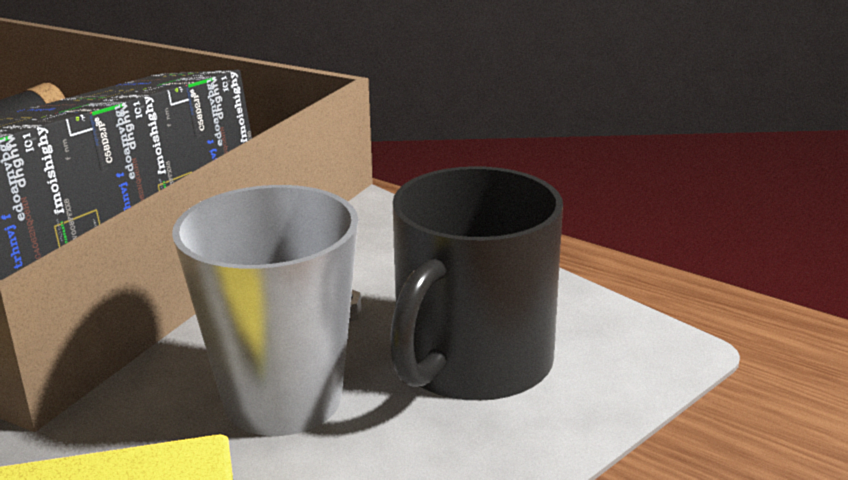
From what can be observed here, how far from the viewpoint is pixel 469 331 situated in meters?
0.456

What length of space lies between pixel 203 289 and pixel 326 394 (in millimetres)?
78

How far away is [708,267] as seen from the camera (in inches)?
91.10

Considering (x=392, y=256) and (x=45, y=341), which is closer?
(x=45, y=341)

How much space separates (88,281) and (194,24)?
8.171 ft

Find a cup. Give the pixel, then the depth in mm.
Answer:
[272,307], 411 mm

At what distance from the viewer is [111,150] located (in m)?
0.541

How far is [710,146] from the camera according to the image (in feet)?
9.655

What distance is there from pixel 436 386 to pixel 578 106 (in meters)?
2.584

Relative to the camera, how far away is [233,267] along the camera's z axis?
400 millimetres

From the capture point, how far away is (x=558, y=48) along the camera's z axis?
2895mm

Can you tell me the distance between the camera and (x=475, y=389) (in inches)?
18.54

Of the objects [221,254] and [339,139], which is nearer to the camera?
[221,254]

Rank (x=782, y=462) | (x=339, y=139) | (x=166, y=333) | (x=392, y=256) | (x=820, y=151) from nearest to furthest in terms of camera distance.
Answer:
(x=782, y=462)
(x=166, y=333)
(x=392, y=256)
(x=339, y=139)
(x=820, y=151)

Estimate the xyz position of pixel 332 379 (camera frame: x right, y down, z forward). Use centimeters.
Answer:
(-4.1, 6.2, 45.2)

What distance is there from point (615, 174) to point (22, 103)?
2221 mm

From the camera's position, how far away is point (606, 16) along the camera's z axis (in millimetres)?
2856

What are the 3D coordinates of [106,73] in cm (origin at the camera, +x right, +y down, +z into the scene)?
(-23.8, -12.5, 75.9)
